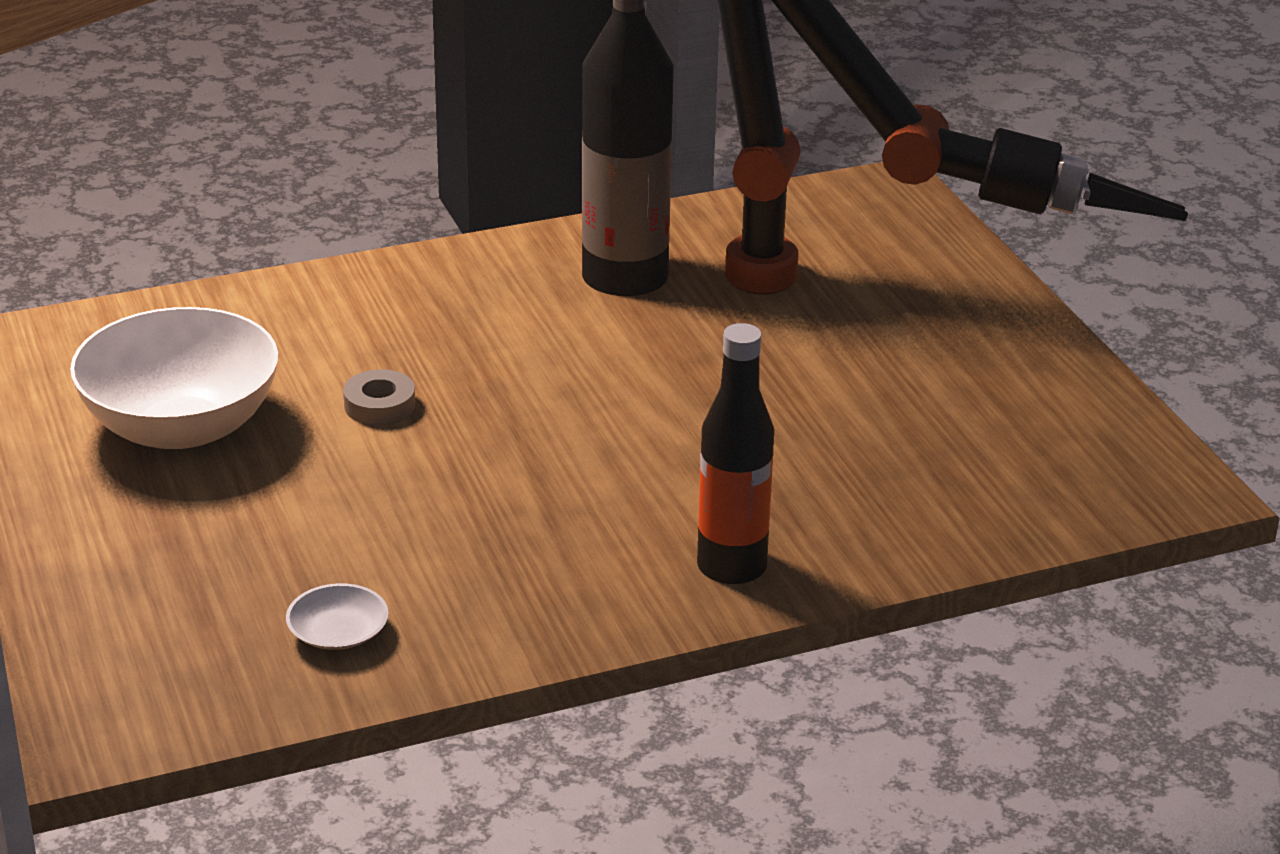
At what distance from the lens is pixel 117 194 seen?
456.5 cm

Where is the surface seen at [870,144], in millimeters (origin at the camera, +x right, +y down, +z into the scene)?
(442, -542, 4775)

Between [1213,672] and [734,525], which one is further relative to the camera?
[1213,672]

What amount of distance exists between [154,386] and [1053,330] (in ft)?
2.861

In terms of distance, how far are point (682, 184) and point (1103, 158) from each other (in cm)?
95.4

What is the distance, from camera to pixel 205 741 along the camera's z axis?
1.930 metres

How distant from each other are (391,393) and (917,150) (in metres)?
0.547

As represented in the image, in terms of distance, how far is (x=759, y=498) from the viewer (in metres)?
2.064

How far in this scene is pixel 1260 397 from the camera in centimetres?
405.9

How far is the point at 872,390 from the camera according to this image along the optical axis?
7.738 feet

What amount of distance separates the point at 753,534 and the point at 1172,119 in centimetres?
303.7

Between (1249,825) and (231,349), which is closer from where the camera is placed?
(231,349)

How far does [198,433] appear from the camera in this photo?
220.7 centimetres

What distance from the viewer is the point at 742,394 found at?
2016mm

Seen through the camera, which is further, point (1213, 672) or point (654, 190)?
point (1213, 672)

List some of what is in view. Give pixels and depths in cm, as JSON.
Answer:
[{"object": "bottle", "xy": [736, 467], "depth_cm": 203.9}]

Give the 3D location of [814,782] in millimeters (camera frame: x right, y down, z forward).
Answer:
(229, 467, 3272)

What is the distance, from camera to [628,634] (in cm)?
204.8
